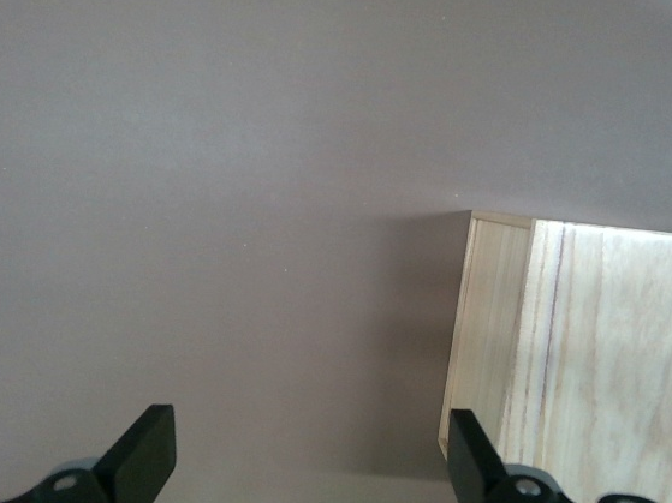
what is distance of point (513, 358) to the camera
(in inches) 17.9in
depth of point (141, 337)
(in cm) 66.6cm
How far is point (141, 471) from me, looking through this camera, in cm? 12.6cm
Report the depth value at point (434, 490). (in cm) 69.6cm
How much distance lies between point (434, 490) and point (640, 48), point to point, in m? 0.691m
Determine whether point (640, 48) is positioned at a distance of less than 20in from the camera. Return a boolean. false
